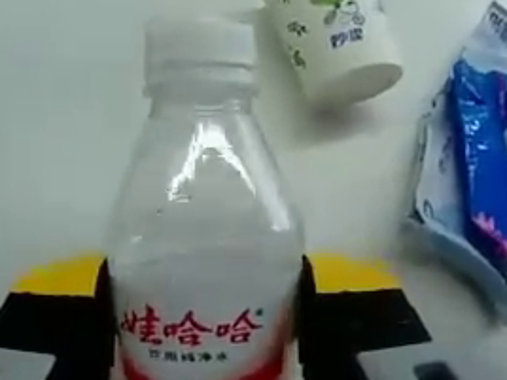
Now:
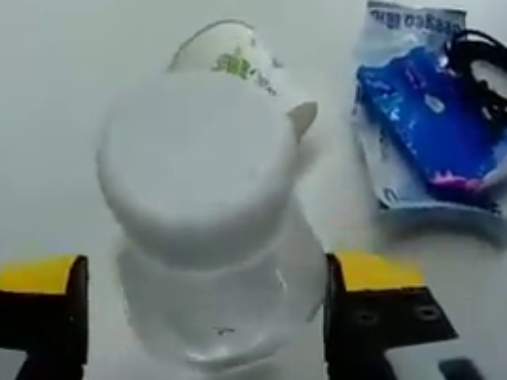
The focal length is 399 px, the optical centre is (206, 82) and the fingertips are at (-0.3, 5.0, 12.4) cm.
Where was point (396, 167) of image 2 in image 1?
[447, 183]
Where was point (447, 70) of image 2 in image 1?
out of view
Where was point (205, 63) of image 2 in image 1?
out of view
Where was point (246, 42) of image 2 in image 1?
out of view
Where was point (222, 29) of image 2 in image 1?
out of view
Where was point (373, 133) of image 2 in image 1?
[441, 135]
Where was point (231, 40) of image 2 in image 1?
out of view
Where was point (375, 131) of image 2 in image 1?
[444, 134]
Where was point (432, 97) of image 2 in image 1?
out of view
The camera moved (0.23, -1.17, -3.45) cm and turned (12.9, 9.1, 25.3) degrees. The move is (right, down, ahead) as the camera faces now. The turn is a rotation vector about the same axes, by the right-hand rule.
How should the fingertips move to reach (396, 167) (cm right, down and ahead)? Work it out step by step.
Same point in image 1: (447, 183)
Lens distortion: too large to triangulate
Estimated depth: about 22.7 cm
Right of the camera: about 11.9 cm
Down from the camera: about 5.3 cm
From the fingertips = (right, down, depth) - fingertips = (11.9, 5.3, 22.7) - (-0.3, 5.0, 12.4) = (12.2, 0.3, 10.3) cm
Would closing now pinch that exact spot? no
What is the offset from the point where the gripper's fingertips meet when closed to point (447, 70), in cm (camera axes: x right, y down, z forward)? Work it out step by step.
Same point in image 1: out of view, so can't triangulate
Estimated depth: about 26.1 cm
Right of the camera: about 18.1 cm
Down from the camera: about -0.9 cm
From the fingertips = (right, down, depth) - fingertips = (18.1, -0.9, 26.1) - (-0.3, 5.0, 12.4) = (18.4, -5.9, 13.7) cm
Would closing now pinch that exact spot? no
